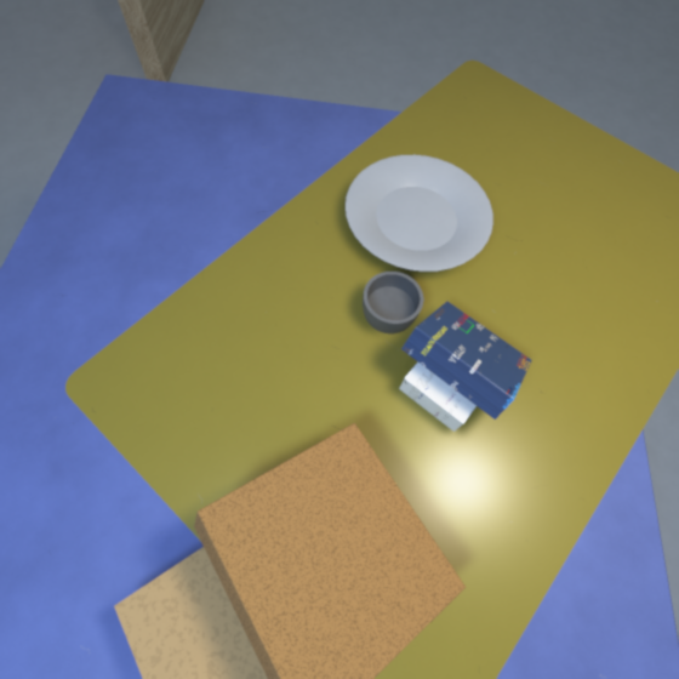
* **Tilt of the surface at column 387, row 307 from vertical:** 90 deg
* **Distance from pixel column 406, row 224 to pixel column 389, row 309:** 4.2 in
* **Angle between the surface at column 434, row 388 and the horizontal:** 0 deg
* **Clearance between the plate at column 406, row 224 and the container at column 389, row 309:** 0.5 in
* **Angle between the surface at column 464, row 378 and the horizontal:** 56 deg
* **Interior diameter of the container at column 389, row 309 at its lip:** 1.9 in
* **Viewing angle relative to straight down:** 25 deg
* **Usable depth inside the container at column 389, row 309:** 0.8 in
